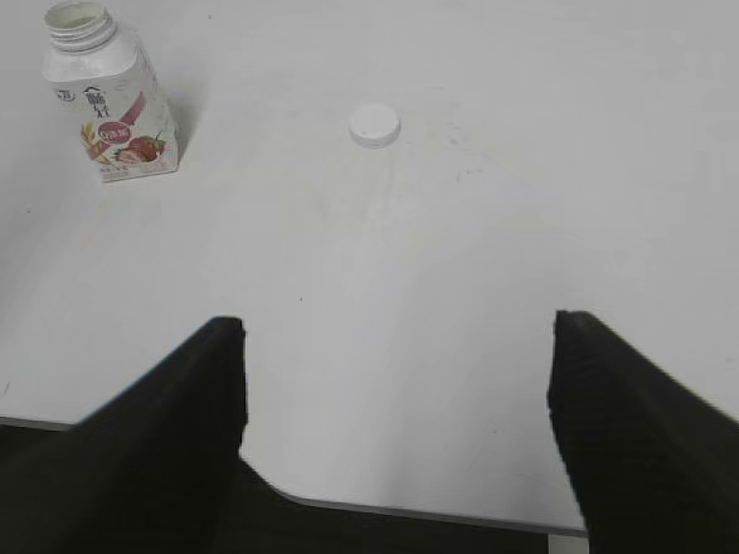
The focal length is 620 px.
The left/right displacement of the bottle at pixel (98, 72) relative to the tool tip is 18.1 cm to the left.
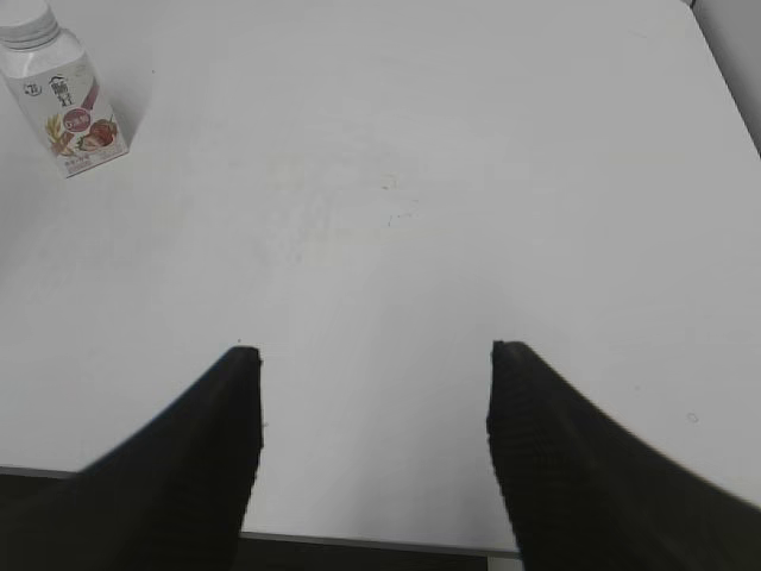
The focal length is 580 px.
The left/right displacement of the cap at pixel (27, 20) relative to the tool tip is 21.1 cm to the left.
